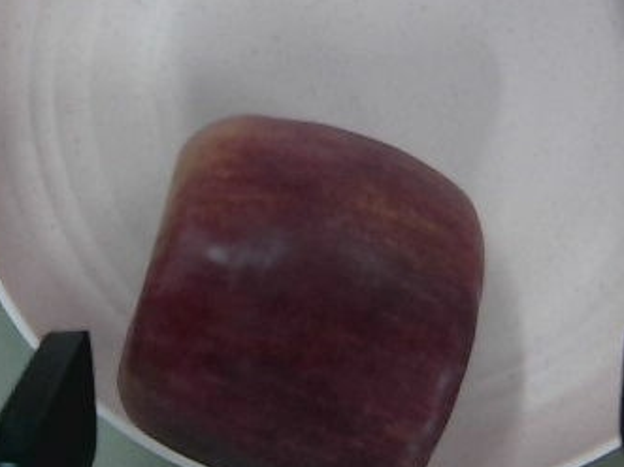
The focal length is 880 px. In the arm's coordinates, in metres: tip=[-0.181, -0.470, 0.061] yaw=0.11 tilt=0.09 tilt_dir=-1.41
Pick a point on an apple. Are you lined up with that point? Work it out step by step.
Apple: at (300, 339)
Spot straight below the gripper: (356, 351)
Offset right in the picture ≈ -0.009 m
Offset up in the picture ≈ 0.007 m
Picture right, in the arm's axes = (cos(yaw), sin(yaw)) = (cos(0.11), sin(0.11)) = (0.994, 0.110)
Picture up, in the arm's axes = (-sin(yaw), cos(yaw)) = (-0.110, 0.994)
Move = offset right × picture right + offset up × picture up = -0.009 × (0.994, 0.110) + 0.007 × (-0.110, 0.994) = (-0.010, 0.006) m
Goal = tip + move = (-0.181, -0.470) + (-0.010, 0.006) = (-0.191, -0.464) m
Distance to move = √((-0.010)² + 0.006²) = 0.012 m
Lined up (within 0.02 m)? 0.012 < 0.02, so yes
